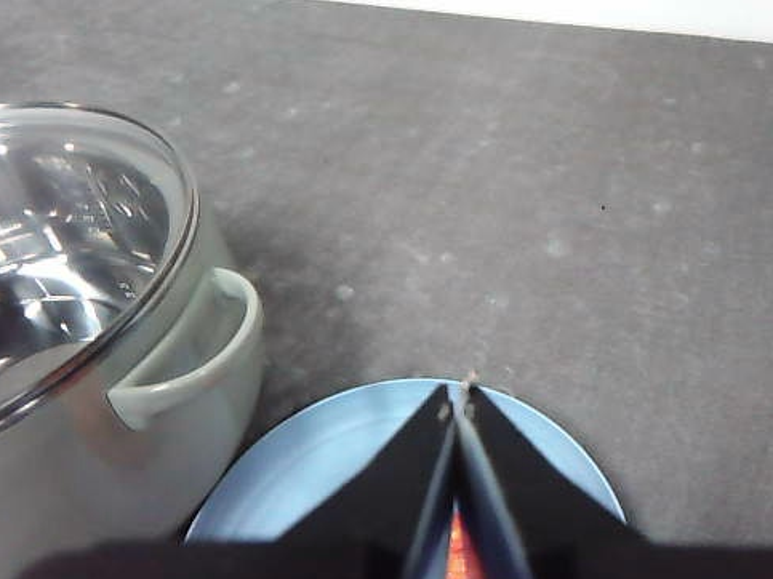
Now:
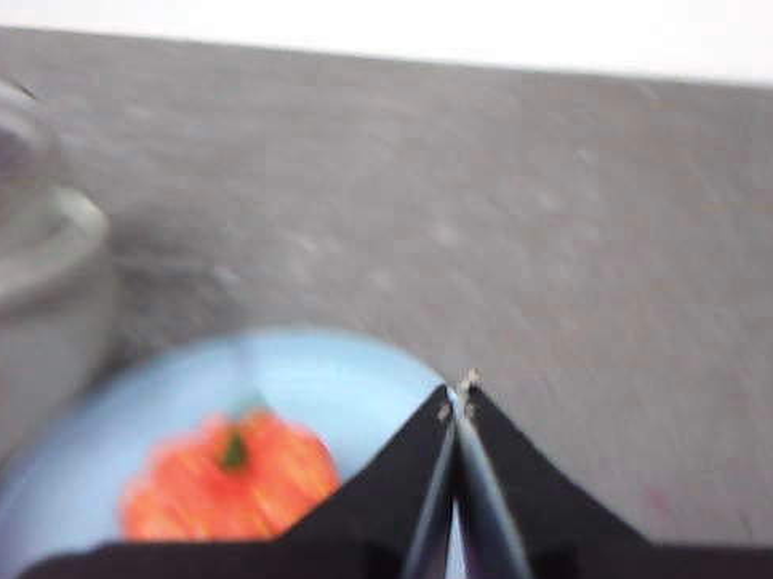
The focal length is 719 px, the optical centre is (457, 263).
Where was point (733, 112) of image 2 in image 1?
out of view
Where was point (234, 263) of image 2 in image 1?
[351, 277]
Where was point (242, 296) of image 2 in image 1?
[364, 317]
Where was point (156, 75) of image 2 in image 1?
[245, 42]
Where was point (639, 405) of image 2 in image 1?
[764, 456]
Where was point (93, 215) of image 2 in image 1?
[255, 305]
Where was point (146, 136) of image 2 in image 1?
[247, 121]
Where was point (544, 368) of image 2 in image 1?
[667, 410]
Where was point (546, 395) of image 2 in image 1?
[670, 442]
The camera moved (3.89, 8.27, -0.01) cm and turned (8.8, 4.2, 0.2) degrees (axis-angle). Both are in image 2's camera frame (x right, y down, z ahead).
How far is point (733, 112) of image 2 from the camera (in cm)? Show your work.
Match in image 1: out of view, so can't triangulate
Depth ≈ 64.4 cm
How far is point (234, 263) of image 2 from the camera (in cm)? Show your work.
Match in image 1: (351, 277)
Lens distortion: small
With the camera's turn undone = (351, 277) rotated by (-8.8, -4.2, -0.2) degrees = (295, 390)
Shift in y = 390 - 263 = 127 px
Pixels from centre = 390 - 263 = 127 px
Depth = (focal length * move down - pixels from centre * move ahead) / shift = (719 * 8.27 - 127 * (-0.01)) / 127 = (5946.13 - (-1.27)) / 127 = 5947.4 / 127 = 46.8 cm
